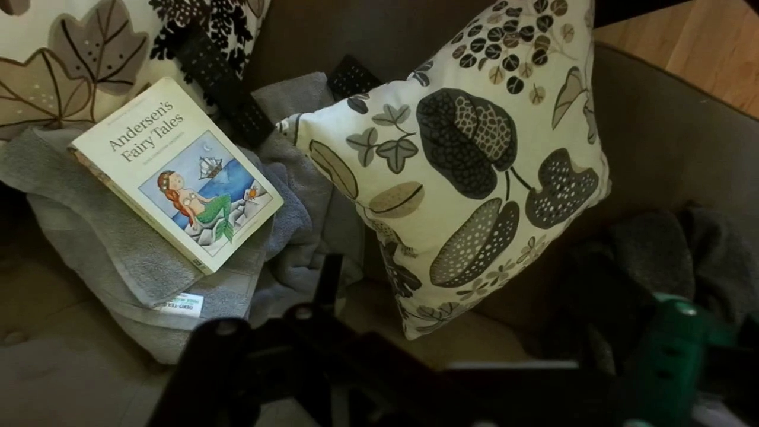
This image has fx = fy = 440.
**Hey, how wide's the white paperback?
A. 27 centimeters B. 6 centimeters C. 13 centimeters**
C

